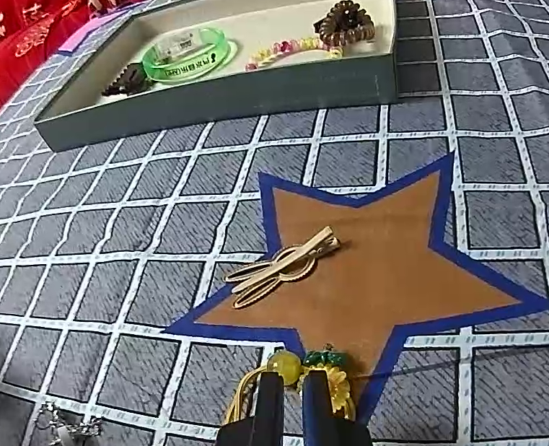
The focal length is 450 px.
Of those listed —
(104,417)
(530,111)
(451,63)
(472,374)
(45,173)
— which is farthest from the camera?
(45,173)

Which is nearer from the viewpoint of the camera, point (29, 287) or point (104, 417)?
point (104, 417)

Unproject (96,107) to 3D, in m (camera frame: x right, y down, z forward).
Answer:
(-0.134, -0.090, 0.310)

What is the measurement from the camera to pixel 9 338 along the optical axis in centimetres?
22.7

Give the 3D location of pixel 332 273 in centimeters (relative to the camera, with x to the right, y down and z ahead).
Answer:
(2.6, 2.2, 19.5)

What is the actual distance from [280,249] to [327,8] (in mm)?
294

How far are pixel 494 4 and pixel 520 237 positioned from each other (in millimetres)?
279

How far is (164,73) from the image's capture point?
360 mm

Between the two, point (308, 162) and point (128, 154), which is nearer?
point (308, 162)

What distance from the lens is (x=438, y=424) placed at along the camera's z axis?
0.14 meters

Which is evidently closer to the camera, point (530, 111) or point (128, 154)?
point (530, 111)

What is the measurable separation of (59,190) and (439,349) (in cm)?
28.8

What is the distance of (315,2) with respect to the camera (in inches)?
16.36

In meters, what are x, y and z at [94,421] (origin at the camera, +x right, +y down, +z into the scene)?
(-0.083, 0.087, 0.175)

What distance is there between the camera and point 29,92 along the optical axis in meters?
0.51

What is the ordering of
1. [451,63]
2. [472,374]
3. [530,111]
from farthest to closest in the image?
1. [451,63]
2. [530,111]
3. [472,374]

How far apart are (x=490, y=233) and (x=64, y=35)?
1319 millimetres

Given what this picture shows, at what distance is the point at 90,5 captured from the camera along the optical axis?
1006 mm

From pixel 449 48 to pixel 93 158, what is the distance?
285mm

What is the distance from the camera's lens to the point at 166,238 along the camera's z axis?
239 millimetres

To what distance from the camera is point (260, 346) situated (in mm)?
181

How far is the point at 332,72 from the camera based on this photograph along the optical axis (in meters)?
0.26

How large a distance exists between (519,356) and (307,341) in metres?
0.09
